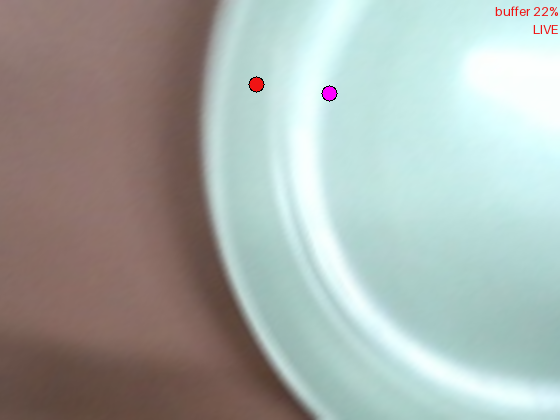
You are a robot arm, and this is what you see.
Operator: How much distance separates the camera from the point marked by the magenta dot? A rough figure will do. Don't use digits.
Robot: Eight inches.
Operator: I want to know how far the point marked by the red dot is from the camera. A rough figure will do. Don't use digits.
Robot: Eight inches.
